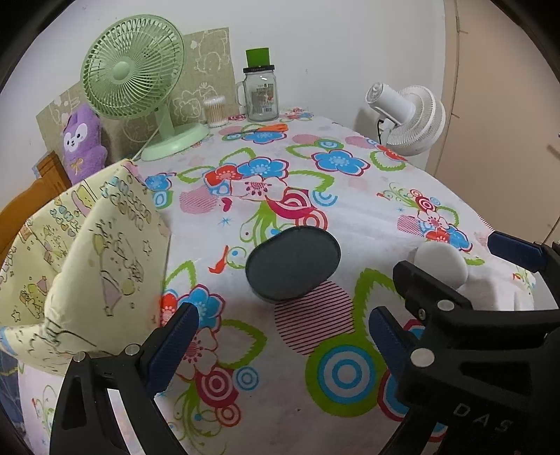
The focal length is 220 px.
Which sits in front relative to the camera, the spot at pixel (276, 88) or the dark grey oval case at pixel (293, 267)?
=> the dark grey oval case at pixel (293, 267)
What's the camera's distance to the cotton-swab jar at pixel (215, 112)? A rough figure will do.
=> 17 in
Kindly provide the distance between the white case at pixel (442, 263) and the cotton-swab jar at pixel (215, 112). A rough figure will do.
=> 21 in
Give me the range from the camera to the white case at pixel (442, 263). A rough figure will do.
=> 6 in
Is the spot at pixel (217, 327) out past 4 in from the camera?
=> yes
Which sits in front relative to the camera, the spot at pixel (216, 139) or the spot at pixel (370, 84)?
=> the spot at pixel (216, 139)
